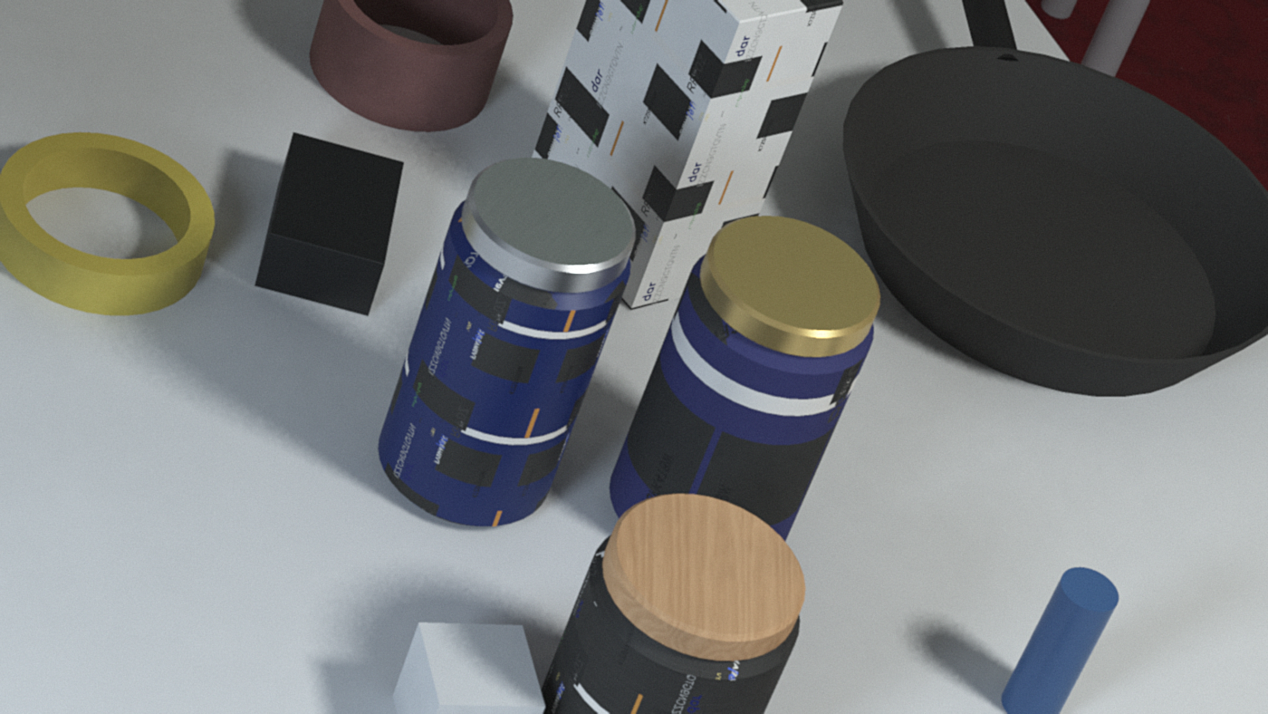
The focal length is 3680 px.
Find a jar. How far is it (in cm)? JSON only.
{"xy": [679, 614], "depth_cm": 142.7}
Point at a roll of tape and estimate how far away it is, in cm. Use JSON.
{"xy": [408, 67], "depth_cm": 176.9}
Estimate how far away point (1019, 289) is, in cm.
183.3
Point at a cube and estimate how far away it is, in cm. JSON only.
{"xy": [468, 671], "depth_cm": 146.9}
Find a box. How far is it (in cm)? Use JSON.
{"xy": [683, 116], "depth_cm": 167.6}
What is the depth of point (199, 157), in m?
1.73
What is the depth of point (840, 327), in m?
1.53
